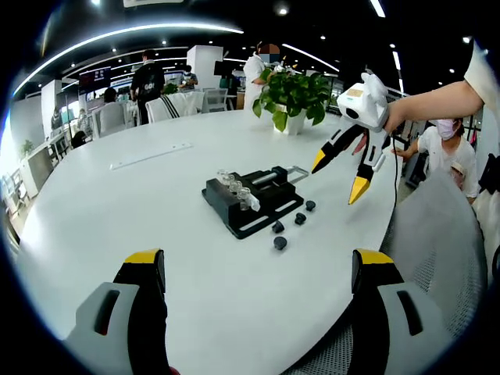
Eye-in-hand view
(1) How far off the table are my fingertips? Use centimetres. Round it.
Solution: 9
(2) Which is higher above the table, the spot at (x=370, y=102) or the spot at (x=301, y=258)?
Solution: spot at (x=370, y=102)
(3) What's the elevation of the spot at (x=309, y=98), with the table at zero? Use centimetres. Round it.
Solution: 18
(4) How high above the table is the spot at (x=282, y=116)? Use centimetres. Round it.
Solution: 9
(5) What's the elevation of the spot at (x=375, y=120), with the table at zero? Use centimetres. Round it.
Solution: 19
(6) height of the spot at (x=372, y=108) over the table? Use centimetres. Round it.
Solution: 20
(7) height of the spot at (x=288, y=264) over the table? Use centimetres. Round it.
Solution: 0
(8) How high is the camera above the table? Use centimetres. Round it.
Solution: 20
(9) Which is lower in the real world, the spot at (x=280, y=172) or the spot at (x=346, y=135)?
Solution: spot at (x=280, y=172)
